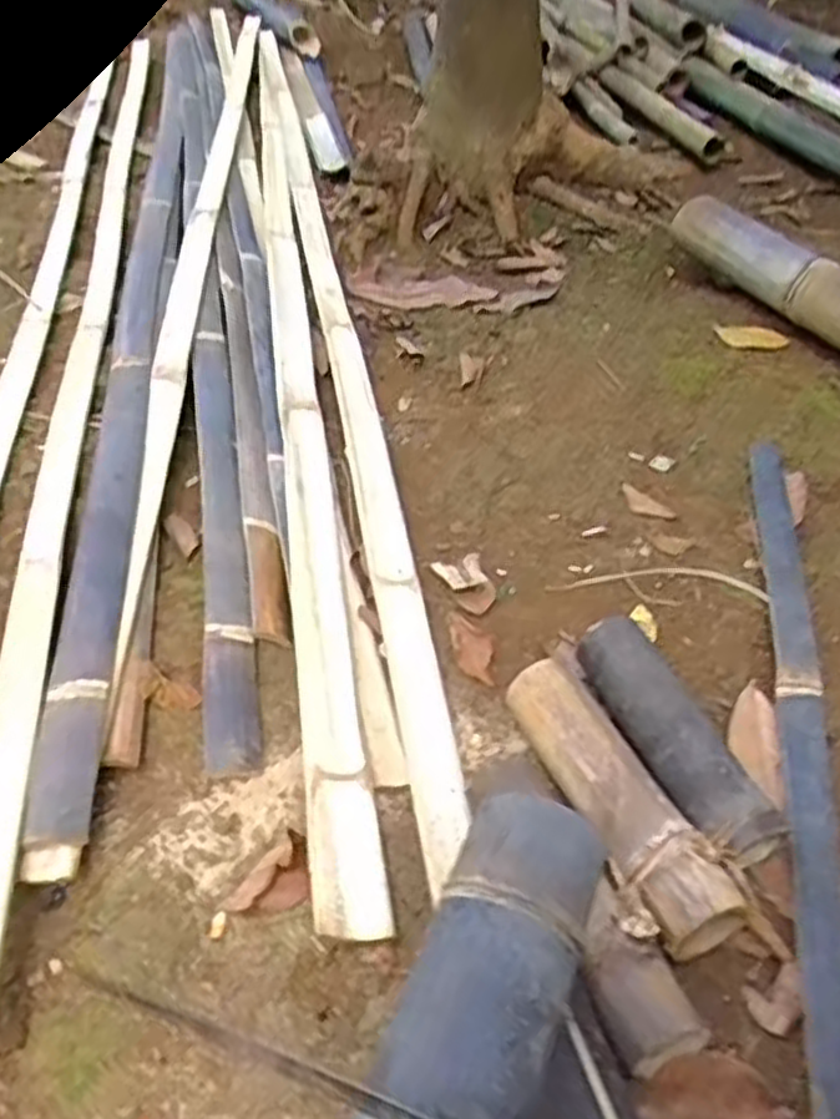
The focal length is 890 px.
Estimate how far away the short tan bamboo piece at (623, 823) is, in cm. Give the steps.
Opposite edges: (533, 665), (719, 945)
Physical size ≈ 26.6 cm
Size in pixels = √((719 − 533)² + (945 − 665)²) = 336 px
Depth = focal length × physical size / size in pixels = 890 × 26.6 / 336 = 70.5 cm
